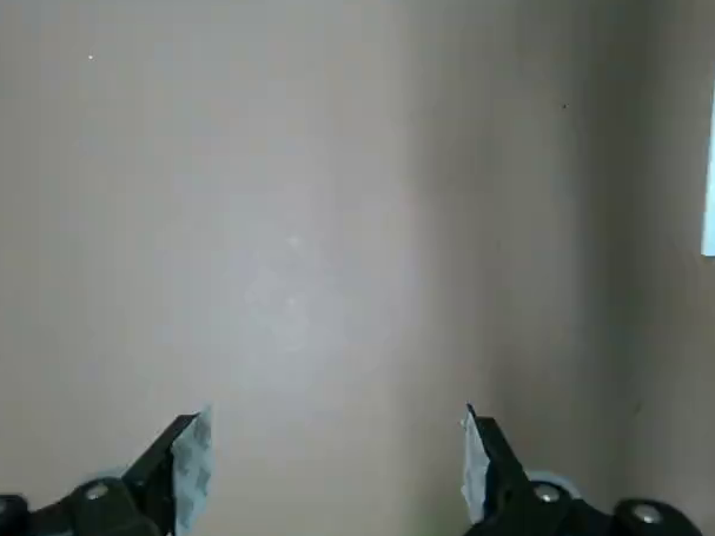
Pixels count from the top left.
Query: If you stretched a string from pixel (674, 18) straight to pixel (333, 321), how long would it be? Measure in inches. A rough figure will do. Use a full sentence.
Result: Between pixel (674, 18) and pixel (333, 321), the distance is 20 inches.
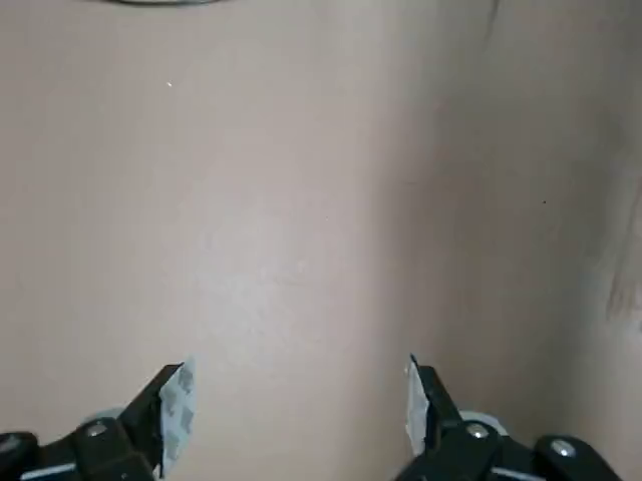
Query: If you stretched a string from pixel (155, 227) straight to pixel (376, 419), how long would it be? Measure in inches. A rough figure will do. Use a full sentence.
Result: Between pixel (155, 227) and pixel (376, 419), the distance is 17 inches.
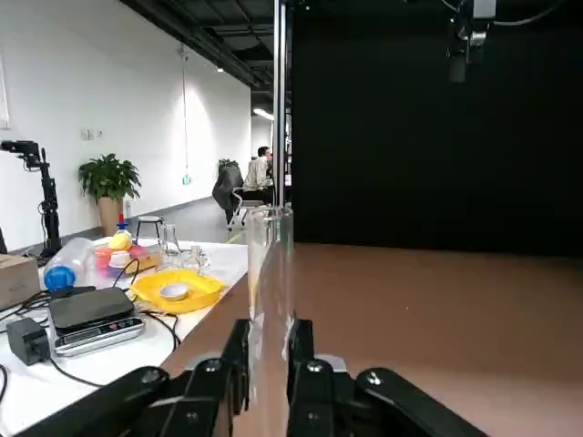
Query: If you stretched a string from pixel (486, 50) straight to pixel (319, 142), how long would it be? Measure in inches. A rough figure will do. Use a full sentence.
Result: Between pixel (486, 50) and pixel (319, 142), the distance is 25 inches.
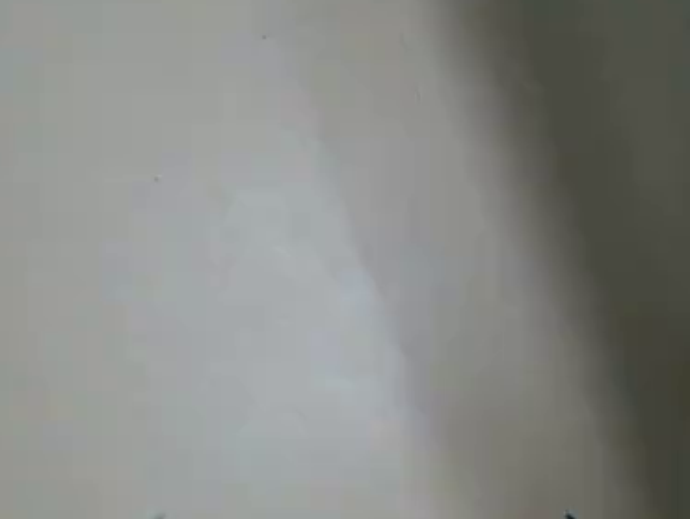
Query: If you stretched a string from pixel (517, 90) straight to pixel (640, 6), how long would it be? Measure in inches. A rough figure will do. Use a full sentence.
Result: Between pixel (517, 90) and pixel (640, 6), the distance is 3 inches.
